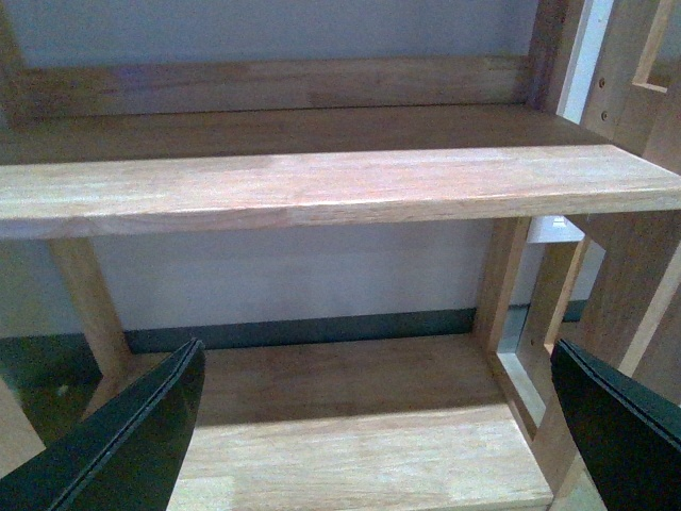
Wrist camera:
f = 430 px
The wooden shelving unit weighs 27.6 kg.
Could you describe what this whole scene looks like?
A light wooden shelving unit stands against a pale wall, with one board above another and nothing sitting on them. A dark strip runs along the bottom of the wall behind it. Two dark gripper fingers reach in from the lower corners.
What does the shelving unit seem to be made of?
Light-coloured wood
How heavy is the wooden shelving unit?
27.6 kg
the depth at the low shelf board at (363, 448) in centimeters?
56.9 centimeters
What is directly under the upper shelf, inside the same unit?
A lower wooden shelf is under the upper one.
